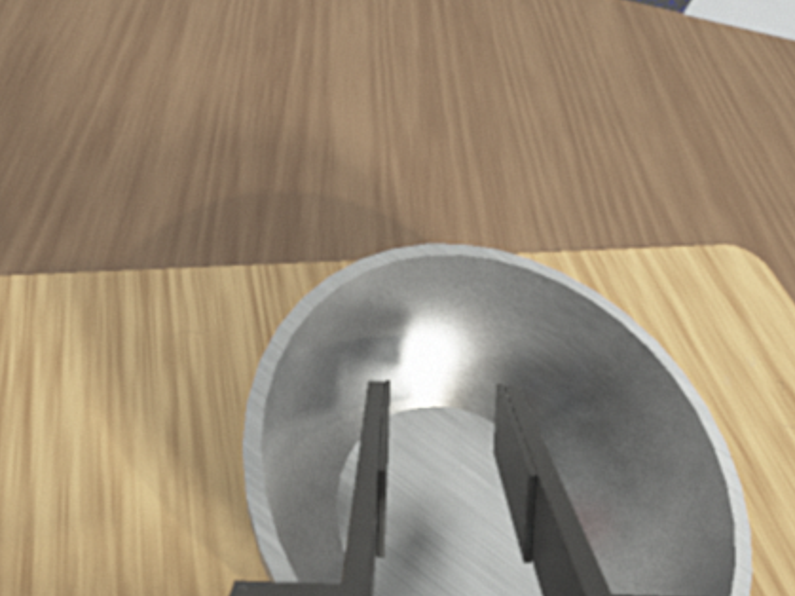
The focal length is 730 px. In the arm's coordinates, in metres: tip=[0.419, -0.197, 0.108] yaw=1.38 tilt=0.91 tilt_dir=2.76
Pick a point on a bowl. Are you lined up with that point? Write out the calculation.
Bowl: pixel (443, 467)
Spot straight below the gripper: (413, 460)
Offset right in the image ≈ 0.006 m
Offset up in the image ≈ -0.001 m
Image right, in the arm's axes = (cos(yaw), sin(yaw)) = (cos(1.38), sin(1.38)) = (0.190, 0.982)
Image up, in the arm's axes = (-sin(yaw), cos(yaw)) = (-0.982, 0.190)
Move = offset right × image right + offset up × image up = 0.006 × (0.190, 0.982) + (-0.001) × (-0.982, 0.190) = (0.002, 0.006) m
Target = tip + move = (0.419, -0.197) + (0.002, 0.006) = (0.421, -0.191) m
Length of the move = √(0.002² + 0.006²) = 0.006 m
Lined up (within 0.02 m)? 0.006 < 0.02, so yes
